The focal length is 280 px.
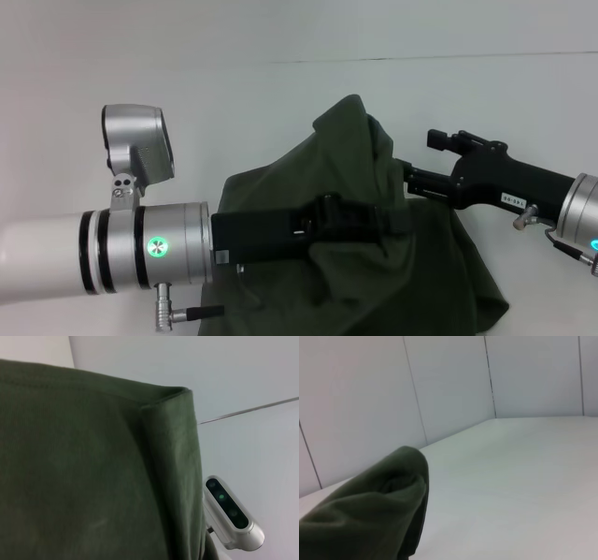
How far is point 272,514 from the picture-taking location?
0.615 meters

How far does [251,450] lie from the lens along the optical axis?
62.4cm

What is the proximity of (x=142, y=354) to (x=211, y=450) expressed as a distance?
277 mm

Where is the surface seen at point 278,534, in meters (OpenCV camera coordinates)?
(0.282, 0.183, 0.613)

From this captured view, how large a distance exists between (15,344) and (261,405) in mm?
495

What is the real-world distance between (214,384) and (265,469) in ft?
0.714

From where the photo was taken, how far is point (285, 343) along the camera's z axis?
0.638m

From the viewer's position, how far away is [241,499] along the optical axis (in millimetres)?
626

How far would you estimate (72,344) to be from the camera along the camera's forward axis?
0.700 metres

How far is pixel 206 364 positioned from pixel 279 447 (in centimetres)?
24.4

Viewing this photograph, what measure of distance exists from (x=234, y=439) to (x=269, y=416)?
91 mm

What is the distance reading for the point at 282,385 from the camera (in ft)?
2.065

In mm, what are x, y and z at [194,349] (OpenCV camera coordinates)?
(112, -230, 658)

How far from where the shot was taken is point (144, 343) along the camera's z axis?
0.676m

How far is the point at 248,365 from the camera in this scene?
0.641m

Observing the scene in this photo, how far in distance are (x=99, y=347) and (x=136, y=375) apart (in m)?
0.117

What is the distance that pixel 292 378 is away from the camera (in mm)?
629

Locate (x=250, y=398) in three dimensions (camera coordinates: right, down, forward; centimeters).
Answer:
(23.1, -11.4, 63.3)
